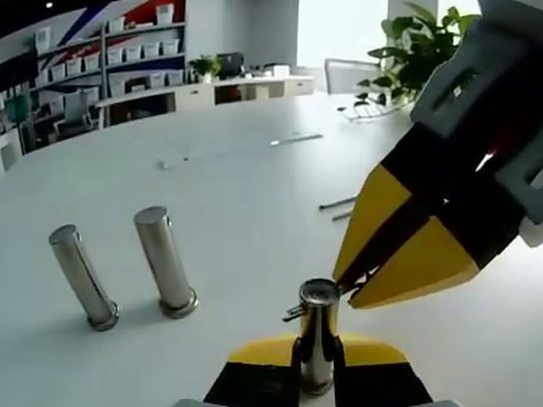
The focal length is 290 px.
Which lies at the greater depth: the spot at [238, 334] or the upright metal pin at pixel [318, 318]? the spot at [238, 334]
Which is closer to where the photo was taken from, the spot at [104, 402] or the spot at [174, 127]? the spot at [104, 402]
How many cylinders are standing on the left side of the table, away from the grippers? There are two cylinders standing there.
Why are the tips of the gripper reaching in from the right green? They are yellow, not green.
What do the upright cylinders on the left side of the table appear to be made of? They appear to be made of shiny metal.
